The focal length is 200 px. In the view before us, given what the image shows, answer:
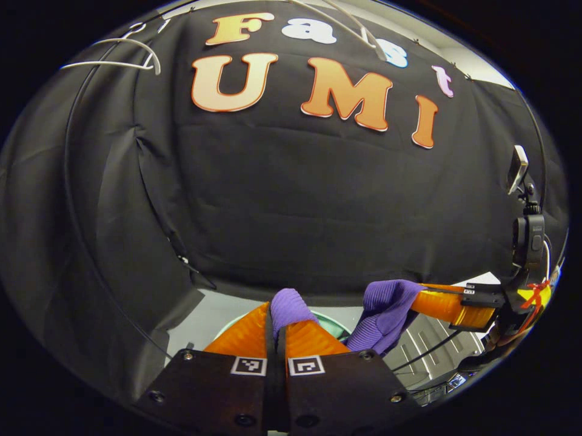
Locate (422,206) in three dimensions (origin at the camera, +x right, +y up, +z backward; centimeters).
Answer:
(60.1, 6.3, -73.3)

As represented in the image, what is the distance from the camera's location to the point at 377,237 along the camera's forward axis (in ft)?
2.690

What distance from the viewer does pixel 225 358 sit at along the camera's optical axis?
0.064 metres

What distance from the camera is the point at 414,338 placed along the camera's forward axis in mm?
485

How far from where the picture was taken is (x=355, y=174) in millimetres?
685

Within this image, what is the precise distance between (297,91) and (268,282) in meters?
0.966

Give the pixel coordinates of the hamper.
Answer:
(336,324)

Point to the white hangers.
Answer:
(110, 63)

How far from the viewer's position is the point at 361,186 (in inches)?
27.89

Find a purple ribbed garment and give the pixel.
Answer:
(382,310)

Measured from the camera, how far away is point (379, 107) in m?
0.572

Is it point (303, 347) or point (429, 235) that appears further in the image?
point (429, 235)

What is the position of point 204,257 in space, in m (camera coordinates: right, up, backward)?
(-0.436, -0.229, -0.893)

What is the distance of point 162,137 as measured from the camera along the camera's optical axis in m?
0.602

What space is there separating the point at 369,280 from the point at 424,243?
0.369 m

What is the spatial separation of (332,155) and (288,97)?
29.0cm

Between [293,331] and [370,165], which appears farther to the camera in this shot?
[370,165]

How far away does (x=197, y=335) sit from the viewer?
2.261ft

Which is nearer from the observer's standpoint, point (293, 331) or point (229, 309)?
point (293, 331)

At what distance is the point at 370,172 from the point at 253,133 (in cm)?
46.5

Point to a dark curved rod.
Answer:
[70,200]
